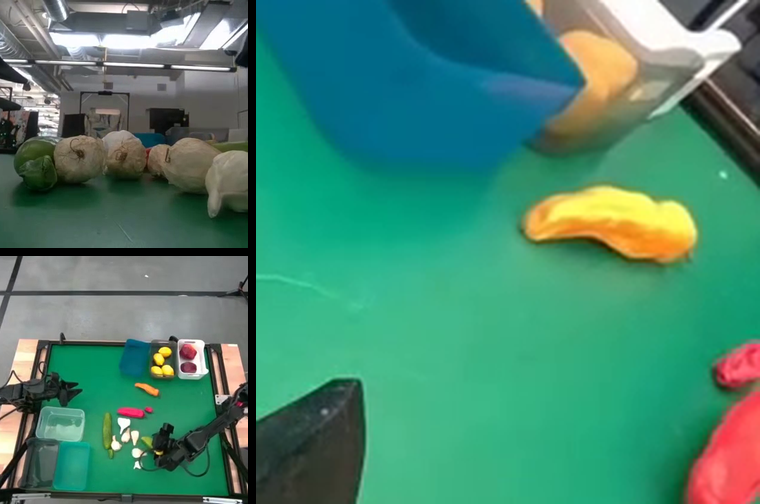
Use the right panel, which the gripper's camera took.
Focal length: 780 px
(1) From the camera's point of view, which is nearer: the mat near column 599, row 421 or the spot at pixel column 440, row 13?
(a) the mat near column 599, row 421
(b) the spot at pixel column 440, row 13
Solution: (a) the mat near column 599, row 421
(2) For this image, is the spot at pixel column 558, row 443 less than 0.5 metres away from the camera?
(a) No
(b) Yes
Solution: (b) Yes
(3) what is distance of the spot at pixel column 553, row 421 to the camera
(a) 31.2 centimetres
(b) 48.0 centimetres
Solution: (a) 31.2 centimetres
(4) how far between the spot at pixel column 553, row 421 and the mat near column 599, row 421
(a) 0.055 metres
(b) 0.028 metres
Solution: (b) 0.028 metres
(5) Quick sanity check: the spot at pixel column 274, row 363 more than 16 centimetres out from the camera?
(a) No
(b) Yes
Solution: (b) Yes
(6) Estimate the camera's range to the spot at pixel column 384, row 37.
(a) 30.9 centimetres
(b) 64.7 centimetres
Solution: (a) 30.9 centimetres
